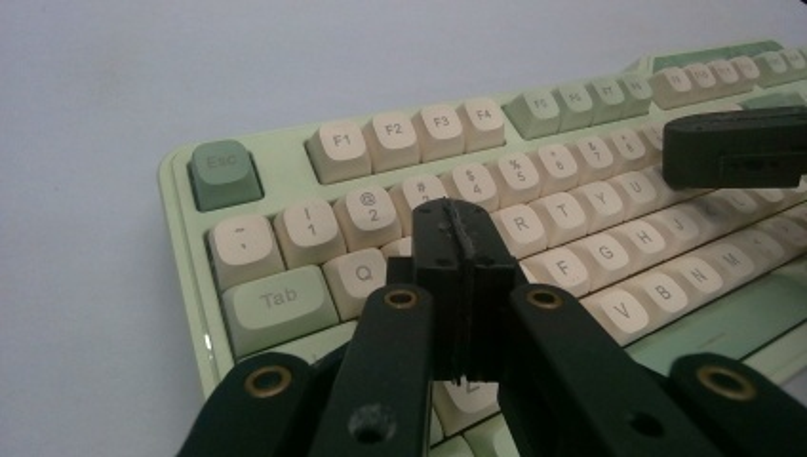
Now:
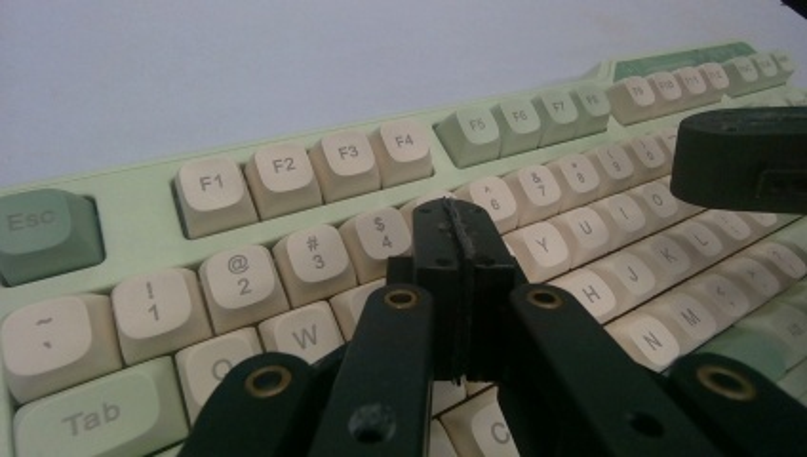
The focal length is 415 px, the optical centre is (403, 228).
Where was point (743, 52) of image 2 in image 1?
[772, 48]
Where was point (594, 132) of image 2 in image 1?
[638, 114]
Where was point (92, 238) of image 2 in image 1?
[255, 181]
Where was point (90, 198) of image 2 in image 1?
[250, 154]
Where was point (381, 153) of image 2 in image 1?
[466, 123]
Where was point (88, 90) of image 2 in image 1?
[211, 83]
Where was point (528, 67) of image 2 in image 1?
[571, 67]
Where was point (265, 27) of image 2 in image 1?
[344, 34]
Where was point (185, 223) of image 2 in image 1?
[319, 173]
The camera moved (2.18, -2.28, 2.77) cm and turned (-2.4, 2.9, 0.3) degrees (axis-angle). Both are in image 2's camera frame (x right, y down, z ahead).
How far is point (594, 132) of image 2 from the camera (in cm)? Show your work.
In image 1: (638, 114)
Lens distortion: small
With the camera's turn undone = (638, 114) rotated by (2.4, -2.9, -0.3) degrees = (613, 97)
Disparity in y = 97 - 132 = -35 px
Pixels from centre = 97 - 228 = -131 px
Depth = (focal length * move down - pixels from centre * move ahead) / disparity = (415 * (-2.28) - (-131) * 2.77) / (-35) = (-946.2 - (-362.87)) / (-35) = -583.33 / (-35) = 16.7 cm
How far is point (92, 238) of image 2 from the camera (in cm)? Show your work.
In image 1: (255, 181)
Lens distortion: small
With the camera's turn undone = (255, 181) rotated by (2.4, -2.9, -0.3) degrees = (230, 163)
Disparity in x = 230 - 92 = 138 px
Pixels from centre = 230 - 403 = -173 px
Depth = (focal length * move right - pixels from centre * move ahead) / disparity = (415 * 2.18 - (-173) * 2.77) / 138 = (904.7 - (-479.21)) / 138 = 1383.91 / 138 = 10.0 cm
